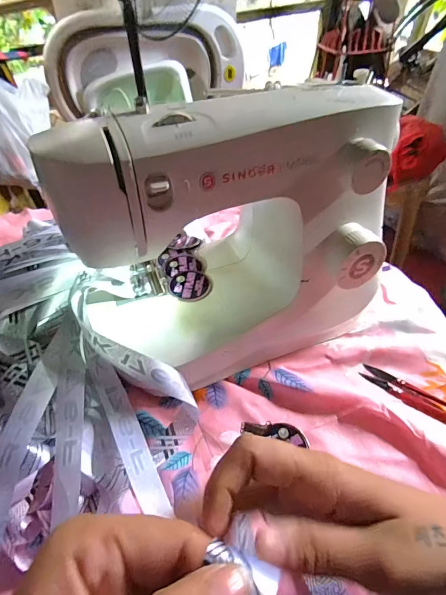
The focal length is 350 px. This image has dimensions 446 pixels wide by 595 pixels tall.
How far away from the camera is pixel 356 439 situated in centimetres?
36.9

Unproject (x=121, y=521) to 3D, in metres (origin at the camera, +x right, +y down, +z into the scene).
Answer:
(-0.037, 0.081, 0.131)

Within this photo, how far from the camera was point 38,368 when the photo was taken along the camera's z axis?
0.346m

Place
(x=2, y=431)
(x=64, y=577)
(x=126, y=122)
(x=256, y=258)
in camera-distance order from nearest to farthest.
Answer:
(x=64, y=577)
(x=126, y=122)
(x=2, y=431)
(x=256, y=258)

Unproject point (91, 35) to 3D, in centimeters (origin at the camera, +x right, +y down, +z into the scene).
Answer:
(-51.7, -102.9, 132.6)

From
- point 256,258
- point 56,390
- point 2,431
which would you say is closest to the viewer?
point 2,431

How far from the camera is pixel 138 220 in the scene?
11.71 inches

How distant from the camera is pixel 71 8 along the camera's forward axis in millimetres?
1346

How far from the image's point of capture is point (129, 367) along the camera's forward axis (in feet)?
1.142

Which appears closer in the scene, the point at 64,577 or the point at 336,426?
the point at 64,577

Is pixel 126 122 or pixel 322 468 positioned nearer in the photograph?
pixel 322 468

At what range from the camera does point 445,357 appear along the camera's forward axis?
17.23 inches

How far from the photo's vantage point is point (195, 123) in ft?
0.925

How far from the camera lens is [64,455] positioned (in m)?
0.322

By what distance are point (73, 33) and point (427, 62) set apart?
1.505m

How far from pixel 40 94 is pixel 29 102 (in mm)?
58

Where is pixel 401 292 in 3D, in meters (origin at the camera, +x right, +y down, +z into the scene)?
(0.262, -0.008, 0.524)

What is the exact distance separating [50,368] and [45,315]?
60 millimetres

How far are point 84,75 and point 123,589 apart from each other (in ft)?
5.677

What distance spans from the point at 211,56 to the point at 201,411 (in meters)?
1.596

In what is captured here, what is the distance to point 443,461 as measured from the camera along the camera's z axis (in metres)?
0.345

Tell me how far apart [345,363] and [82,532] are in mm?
372

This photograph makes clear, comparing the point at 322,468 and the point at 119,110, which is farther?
the point at 119,110
